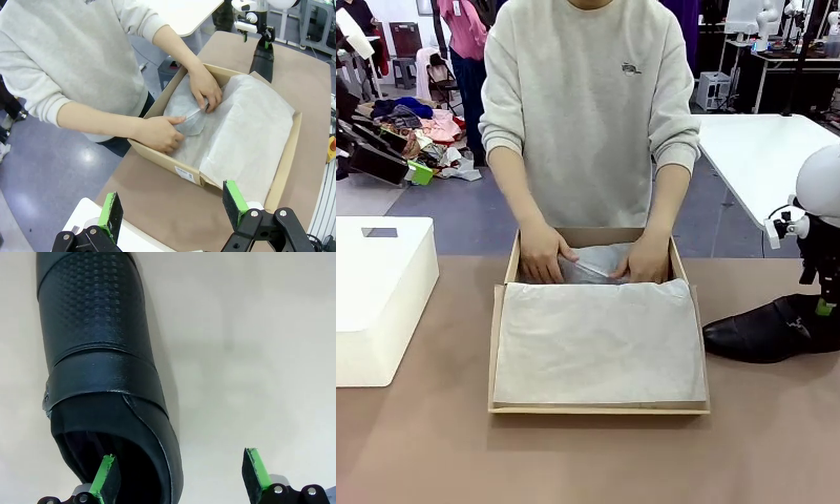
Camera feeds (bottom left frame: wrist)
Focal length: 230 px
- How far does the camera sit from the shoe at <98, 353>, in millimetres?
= 113
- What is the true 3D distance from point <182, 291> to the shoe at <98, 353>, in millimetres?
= 98
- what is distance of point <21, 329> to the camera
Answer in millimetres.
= 192
